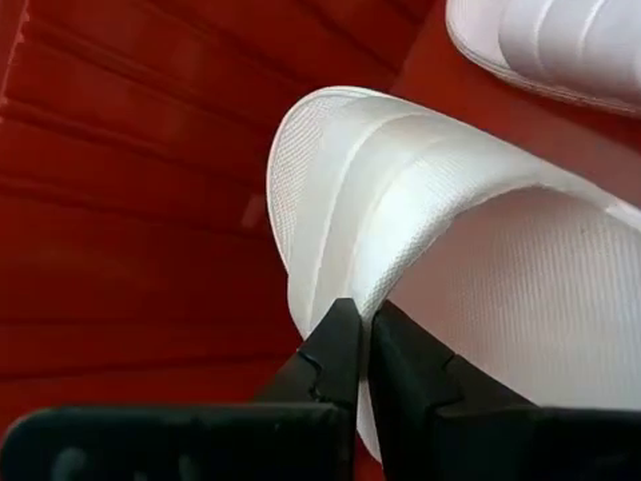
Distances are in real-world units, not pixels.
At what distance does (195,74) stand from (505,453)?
0.695ft

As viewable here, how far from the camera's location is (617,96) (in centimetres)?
16.2

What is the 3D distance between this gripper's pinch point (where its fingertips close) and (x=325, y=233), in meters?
0.037

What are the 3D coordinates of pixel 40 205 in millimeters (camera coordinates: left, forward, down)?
(128, 196, -16)

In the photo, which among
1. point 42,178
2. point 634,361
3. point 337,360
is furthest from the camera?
point 42,178

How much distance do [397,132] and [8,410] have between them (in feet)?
0.511

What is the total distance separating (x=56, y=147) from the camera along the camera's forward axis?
0.624ft

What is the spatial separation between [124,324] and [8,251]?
0.059 metres

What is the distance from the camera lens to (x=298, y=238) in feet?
0.511

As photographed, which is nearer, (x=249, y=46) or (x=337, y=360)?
(x=337, y=360)

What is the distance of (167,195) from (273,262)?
0.288ft

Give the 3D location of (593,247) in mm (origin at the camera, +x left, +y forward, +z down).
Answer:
(-78, 122, 2)

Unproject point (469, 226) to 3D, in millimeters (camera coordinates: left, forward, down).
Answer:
(-48, 139, -5)

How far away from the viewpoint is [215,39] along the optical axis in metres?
0.206

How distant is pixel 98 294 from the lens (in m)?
0.208

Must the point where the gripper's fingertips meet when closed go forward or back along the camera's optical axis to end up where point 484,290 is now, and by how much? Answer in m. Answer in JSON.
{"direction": "forward", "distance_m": 0.034}

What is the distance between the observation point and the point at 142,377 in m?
0.186

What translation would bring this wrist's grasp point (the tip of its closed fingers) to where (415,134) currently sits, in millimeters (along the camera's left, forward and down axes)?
(-17, 15, -51)

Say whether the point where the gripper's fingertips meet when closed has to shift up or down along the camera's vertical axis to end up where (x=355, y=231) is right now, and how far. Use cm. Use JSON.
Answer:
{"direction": "up", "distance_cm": 2.3}

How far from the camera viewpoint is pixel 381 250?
0.102 metres

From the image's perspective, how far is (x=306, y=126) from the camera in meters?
0.169

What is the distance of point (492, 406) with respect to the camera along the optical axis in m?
0.057

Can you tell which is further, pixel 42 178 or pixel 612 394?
pixel 42 178

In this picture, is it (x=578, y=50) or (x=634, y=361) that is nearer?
(x=634, y=361)

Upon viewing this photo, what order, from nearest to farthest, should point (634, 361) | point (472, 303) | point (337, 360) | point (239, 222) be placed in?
point (337, 360), point (634, 361), point (472, 303), point (239, 222)

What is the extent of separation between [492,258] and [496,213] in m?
0.015

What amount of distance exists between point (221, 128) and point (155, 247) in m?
0.074
